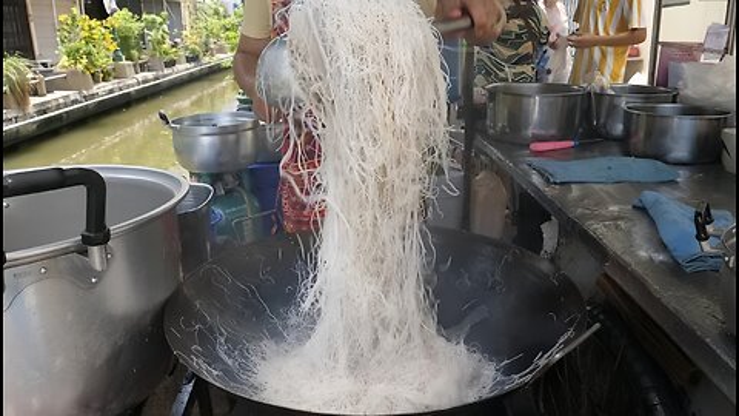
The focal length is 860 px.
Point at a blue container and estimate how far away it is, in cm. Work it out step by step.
Location: (267, 191)
Edges: (262, 164), (271, 230)
Apparent size = √((271 − 262)² + (230 − 164)²) = 67 px
Actual size ≈ 21.6 cm
Distance from the camera = focal length × actual size ÷ apparent size = 860 × 21.6 ÷ 67 = 277.3 cm
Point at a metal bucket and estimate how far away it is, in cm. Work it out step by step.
Location: (535, 111)
Edges: (488, 113), (584, 110)
Apparent size = √((584 − 488)² + (113 − 110)²) = 96 px
Actual size ≈ 27.1 cm
Distance from the camera = focal length × actual size ÷ apparent size = 860 × 27.1 ÷ 96 = 242.8 cm
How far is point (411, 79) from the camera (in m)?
1.705
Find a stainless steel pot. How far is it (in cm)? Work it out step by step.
Location: (222, 140)
Edges: (173, 139), (279, 144)
Apparent size = √((279 − 173)² + (144 − 139)²) = 106 px
Actual size ≈ 31.7 cm
Distance from the camera = focal length × actual size ÷ apparent size = 860 × 31.7 ÷ 106 = 257.2 cm
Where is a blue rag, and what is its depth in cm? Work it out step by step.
Location: (602, 170)
Edges: (527, 162), (676, 171)
Apparent size = √((676 − 527)² + (171 − 162)²) = 149 px
Actual size ≈ 37.0 cm
Distance from the camera = focal length × actual size ÷ apparent size = 860 × 37.0 ÷ 149 = 213.6 cm
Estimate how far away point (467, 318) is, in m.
1.881
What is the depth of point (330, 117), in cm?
171.6
